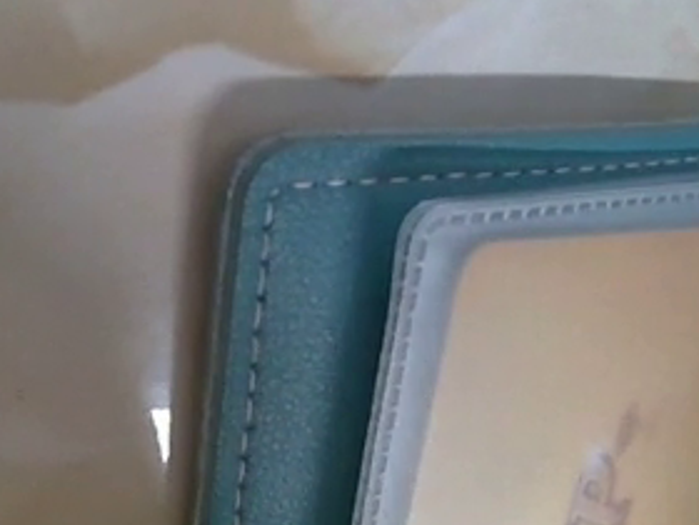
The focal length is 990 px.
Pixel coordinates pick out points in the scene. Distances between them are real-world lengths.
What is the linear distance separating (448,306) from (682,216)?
0.092ft

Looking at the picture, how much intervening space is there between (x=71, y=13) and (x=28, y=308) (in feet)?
0.072

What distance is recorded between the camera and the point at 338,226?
8.4cm

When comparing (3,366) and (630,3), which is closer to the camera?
(3,366)

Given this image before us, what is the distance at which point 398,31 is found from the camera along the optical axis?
84 mm

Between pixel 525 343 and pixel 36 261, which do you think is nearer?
pixel 36 261

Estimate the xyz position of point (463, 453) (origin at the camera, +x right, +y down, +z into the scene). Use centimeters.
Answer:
(1.1, 1.8, 9.5)

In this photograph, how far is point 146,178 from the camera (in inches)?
2.94

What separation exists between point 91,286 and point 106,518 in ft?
0.071

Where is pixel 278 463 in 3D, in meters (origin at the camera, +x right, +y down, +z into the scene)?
(-0.006, 0.018, 0.088)

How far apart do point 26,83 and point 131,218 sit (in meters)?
0.013

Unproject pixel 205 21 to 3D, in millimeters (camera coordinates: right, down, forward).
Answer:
(-11, -18, 74)

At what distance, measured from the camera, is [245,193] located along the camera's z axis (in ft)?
0.257

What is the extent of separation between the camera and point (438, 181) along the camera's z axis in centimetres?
8.8

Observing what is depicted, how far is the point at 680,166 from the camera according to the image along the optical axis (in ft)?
0.349

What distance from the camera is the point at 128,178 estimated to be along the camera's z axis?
0.243 ft

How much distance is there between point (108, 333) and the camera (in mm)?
77

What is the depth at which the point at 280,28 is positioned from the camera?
7.8 cm

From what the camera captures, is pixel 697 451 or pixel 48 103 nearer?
pixel 48 103

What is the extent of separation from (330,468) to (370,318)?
1.5 cm
